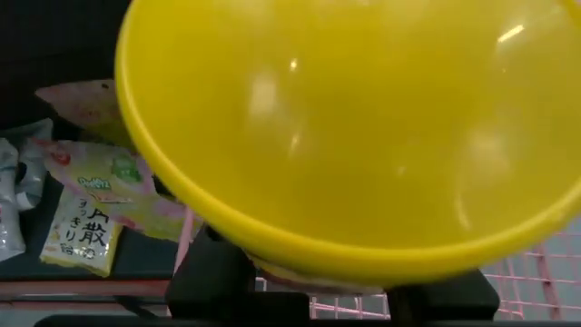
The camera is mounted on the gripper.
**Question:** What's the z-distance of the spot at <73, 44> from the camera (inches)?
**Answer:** 12 in or so.

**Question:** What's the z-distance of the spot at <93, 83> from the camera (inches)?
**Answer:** 13 in or so.

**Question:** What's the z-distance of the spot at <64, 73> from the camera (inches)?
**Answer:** 13 in or so.

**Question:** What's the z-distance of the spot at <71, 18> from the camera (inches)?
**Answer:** 11 in or so.

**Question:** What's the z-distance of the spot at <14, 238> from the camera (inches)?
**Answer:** 19 in or so.

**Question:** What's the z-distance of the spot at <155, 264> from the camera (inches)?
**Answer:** 18 in or so.

